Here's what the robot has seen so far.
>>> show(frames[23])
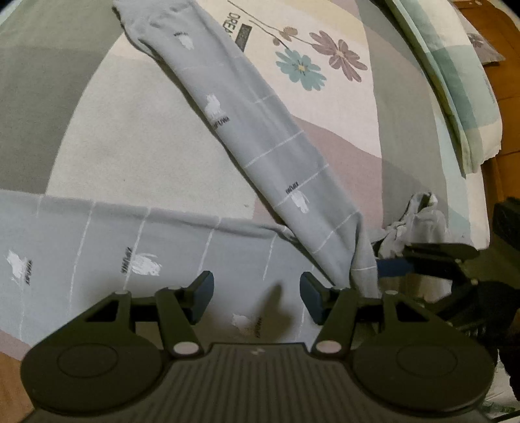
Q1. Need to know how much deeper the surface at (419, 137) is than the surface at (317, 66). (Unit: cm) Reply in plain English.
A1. Roughly 9.5 cm farther from the camera.

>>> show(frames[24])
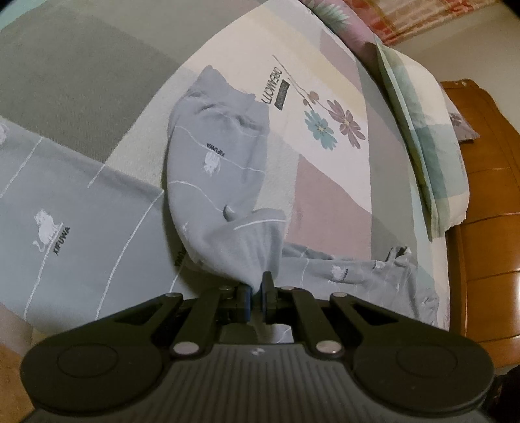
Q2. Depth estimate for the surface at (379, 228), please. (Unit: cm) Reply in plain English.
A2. Maybe 37.3 cm.

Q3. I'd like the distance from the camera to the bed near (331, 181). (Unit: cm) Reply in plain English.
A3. Roughly 31.0 cm.

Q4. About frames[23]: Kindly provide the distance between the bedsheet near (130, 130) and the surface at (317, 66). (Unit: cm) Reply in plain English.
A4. About 24.1 cm.

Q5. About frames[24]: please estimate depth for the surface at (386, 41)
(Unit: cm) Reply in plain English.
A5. Depth: 164.1 cm.

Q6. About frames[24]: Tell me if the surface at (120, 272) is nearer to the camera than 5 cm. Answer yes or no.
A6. No.

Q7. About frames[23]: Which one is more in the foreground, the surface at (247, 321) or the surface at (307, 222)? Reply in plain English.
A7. The surface at (247, 321) is nearer.

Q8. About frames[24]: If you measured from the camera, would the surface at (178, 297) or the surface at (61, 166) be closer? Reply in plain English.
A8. Closer: the surface at (178, 297)

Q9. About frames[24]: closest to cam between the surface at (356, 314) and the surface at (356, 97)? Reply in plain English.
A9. The surface at (356, 314) is in front.

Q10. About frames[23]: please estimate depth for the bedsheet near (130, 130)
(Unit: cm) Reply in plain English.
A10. 15.9 cm.

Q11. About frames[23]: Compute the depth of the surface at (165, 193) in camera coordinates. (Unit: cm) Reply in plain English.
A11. About 16.8 cm from the camera.

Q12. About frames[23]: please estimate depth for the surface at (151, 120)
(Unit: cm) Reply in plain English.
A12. The depth is 16.7 cm.

